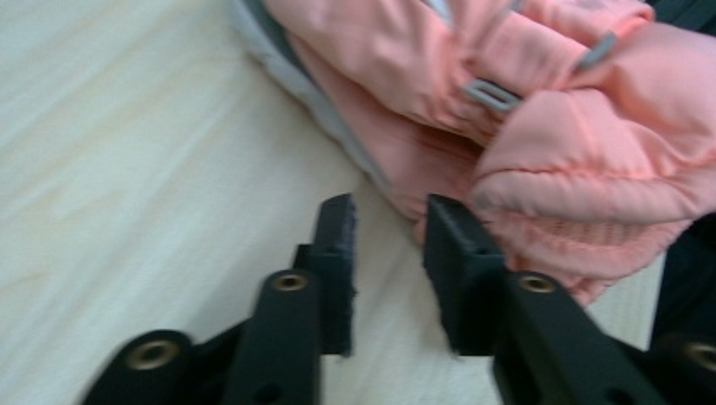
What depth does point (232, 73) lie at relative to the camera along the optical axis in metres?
0.188

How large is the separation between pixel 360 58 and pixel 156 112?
120mm

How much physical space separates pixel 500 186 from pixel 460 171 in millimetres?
59

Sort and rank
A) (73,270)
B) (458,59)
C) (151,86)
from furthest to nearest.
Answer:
(151,86), (73,270), (458,59)

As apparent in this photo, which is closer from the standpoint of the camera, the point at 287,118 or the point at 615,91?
the point at 615,91

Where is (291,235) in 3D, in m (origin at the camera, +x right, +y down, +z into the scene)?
(-0.029, 0.015, 0.161)

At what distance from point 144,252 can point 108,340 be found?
0.035 metres

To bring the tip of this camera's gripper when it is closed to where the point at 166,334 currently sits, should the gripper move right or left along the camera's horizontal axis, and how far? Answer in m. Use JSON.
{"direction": "left", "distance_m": 0.041}

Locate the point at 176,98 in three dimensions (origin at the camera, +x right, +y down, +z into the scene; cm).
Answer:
(-8.8, -5.1, 17.9)

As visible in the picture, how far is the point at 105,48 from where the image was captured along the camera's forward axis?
184mm

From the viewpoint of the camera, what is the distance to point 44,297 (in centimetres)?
13.9

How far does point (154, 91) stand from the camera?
0.585 ft

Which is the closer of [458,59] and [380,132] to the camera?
[458,59]

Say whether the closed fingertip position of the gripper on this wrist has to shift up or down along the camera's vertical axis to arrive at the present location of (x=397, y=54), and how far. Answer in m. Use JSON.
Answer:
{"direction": "up", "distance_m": 0.046}

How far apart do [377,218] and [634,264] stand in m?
0.102

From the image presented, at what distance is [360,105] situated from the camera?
150 millimetres

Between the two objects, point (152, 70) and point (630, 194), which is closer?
point (630, 194)

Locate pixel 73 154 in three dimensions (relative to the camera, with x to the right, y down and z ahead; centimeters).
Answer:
(-12.6, -2.1, 16.2)

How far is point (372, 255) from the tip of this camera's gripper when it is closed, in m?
0.054

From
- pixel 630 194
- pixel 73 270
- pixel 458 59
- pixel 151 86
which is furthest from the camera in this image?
pixel 151 86

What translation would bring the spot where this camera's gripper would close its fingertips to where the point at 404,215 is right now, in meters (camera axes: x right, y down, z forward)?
(0.012, 0.000, 0.057)

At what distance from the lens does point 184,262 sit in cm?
15.1

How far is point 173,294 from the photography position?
0.146 metres

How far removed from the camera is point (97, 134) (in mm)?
166

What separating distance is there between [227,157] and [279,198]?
0.032 m

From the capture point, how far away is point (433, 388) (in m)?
0.146

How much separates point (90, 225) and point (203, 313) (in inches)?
2.41
